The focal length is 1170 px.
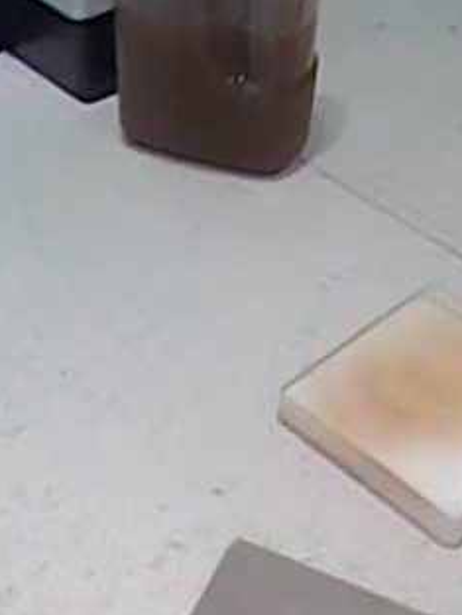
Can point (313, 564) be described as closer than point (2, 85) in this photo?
Yes

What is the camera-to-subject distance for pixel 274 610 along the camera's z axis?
55.2 cm

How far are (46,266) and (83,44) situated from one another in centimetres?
17.7

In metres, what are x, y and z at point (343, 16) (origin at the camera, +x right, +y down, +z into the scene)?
(0.083, -0.217, 0.888)

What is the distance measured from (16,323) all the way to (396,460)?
0.769 ft

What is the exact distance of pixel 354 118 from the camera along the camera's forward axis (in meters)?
0.82

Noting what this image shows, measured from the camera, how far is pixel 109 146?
0.79 m

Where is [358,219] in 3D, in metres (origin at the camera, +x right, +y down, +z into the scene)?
(0.081, -0.056, 0.752)

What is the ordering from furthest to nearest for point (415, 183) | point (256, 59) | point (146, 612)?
point (415, 183) → point (256, 59) → point (146, 612)

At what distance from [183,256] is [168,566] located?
0.698 ft

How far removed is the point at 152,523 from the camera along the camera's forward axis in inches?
23.04

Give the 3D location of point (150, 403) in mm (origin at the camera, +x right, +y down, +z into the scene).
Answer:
(-44, 53, 639)

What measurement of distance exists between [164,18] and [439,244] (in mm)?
217

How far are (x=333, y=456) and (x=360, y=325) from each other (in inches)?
3.62

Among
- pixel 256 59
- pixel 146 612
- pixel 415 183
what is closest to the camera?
pixel 146 612

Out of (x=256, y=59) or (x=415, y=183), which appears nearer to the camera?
(x=256, y=59)

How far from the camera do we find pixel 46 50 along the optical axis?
83.1 cm

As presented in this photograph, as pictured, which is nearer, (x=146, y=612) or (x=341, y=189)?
(x=146, y=612)

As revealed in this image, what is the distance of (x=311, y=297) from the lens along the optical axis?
706 mm

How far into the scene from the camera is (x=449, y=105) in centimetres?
82.2

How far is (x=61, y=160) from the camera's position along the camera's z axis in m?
0.77

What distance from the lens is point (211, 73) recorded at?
722mm

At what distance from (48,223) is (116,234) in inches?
1.73
